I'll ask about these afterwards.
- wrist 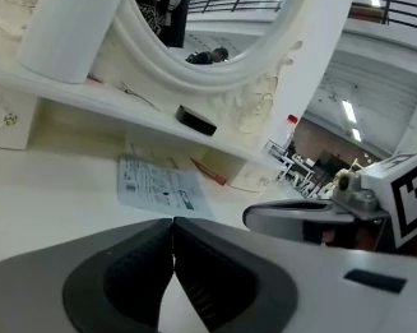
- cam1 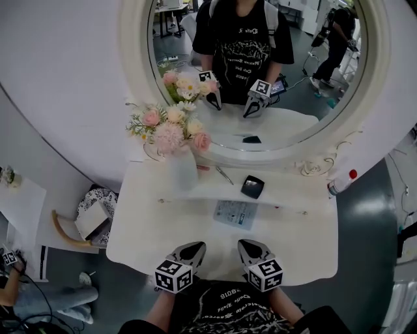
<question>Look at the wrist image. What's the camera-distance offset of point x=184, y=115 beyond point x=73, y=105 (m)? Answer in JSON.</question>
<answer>{"answer_m": 0.137}</answer>
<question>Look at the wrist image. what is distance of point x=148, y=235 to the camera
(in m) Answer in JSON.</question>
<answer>{"answer_m": 0.086}</answer>
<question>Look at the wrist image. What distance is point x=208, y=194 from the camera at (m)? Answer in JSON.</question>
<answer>{"answer_m": 0.351}</answer>
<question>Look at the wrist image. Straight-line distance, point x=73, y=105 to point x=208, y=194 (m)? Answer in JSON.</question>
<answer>{"answer_m": 0.262}</answer>
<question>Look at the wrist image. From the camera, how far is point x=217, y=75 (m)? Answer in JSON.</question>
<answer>{"answer_m": 0.364}</answer>
